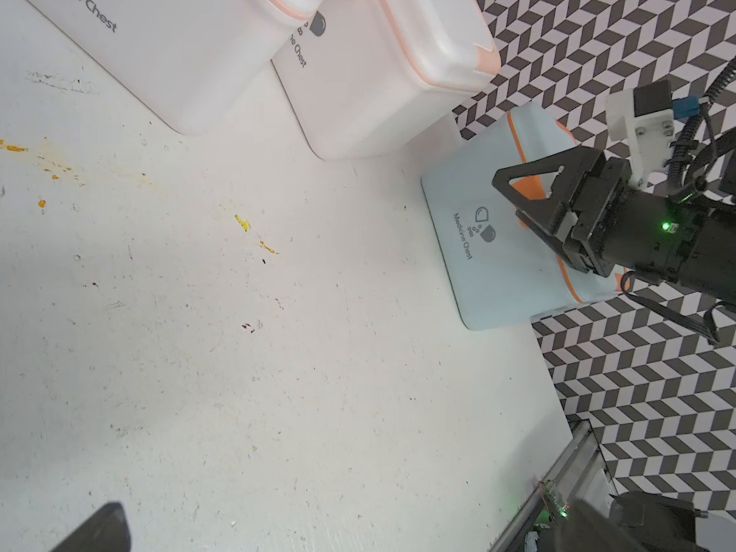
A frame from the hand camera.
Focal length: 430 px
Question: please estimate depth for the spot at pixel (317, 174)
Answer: It's about 438 mm away.

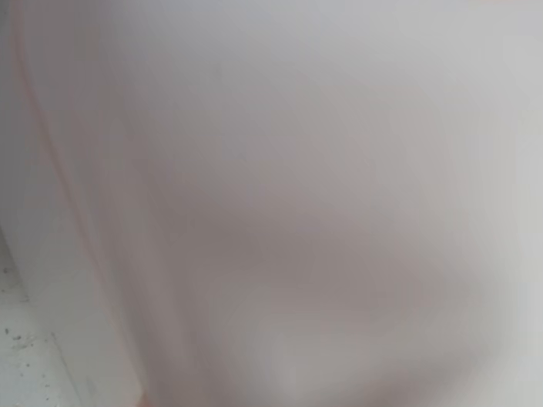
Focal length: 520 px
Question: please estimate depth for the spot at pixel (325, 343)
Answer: It's about 93 mm away.

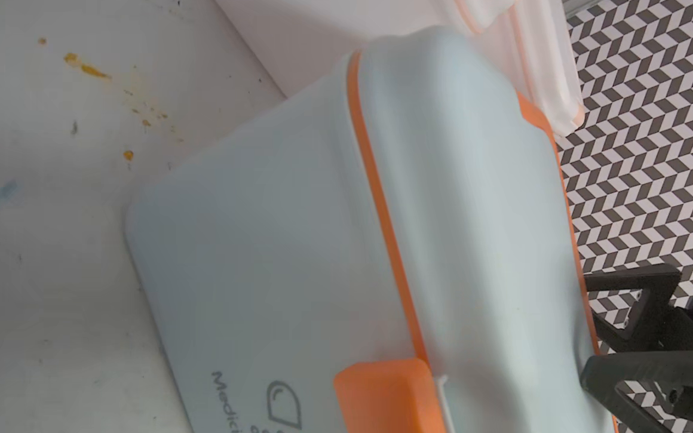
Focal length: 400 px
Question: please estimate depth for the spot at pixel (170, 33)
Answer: It's about 254 mm away.

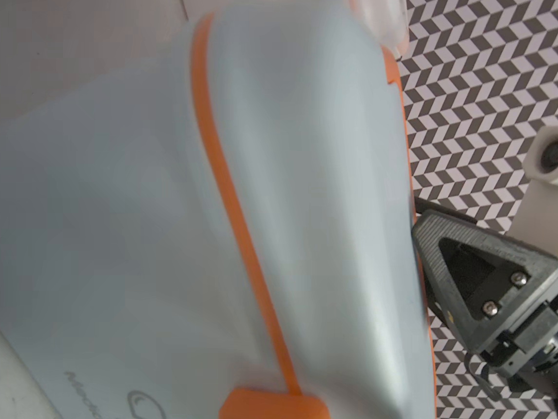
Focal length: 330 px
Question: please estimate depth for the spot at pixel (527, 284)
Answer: It's about 154 mm away.

